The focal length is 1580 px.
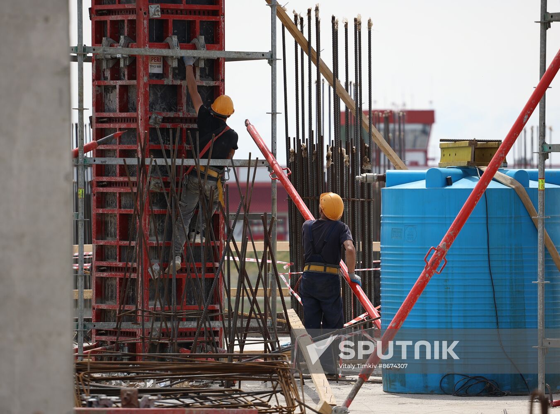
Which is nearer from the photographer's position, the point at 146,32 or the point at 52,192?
the point at 52,192

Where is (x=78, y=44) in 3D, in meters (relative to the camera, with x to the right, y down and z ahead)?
(-2.33, -1.87, 18.25)

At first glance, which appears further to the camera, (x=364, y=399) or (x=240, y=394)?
(x=364, y=399)

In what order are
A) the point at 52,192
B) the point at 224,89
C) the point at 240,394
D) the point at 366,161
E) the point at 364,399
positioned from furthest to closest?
the point at 366,161, the point at 224,89, the point at 364,399, the point at 240,394, the point at 52,192

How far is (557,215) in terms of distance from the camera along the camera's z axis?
1725cm

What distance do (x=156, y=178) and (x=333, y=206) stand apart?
2.16 meters

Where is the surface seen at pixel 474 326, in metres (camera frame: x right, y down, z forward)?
(2.08, 1.28, 16.89)

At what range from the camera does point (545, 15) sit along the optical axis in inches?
587

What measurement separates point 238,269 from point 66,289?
11.0 m

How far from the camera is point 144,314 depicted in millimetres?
19109

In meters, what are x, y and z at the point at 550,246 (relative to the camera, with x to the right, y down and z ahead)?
(2.84, 0.42, 16.59)

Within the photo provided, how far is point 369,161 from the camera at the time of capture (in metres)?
24.6

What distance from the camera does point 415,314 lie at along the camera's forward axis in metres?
17.2

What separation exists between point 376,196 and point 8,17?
4307 cm

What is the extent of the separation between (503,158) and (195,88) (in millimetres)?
5179

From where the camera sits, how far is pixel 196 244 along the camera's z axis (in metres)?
20.2

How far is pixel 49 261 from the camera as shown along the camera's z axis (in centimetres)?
618

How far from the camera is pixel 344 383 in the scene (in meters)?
18.8

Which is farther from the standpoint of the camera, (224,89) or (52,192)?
(224,89)

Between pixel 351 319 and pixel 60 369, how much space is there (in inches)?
677

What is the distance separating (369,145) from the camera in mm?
24969

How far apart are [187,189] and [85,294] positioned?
8.40 metres

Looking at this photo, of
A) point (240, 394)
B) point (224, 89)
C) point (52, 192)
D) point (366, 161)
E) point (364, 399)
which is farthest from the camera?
point (366, 161)
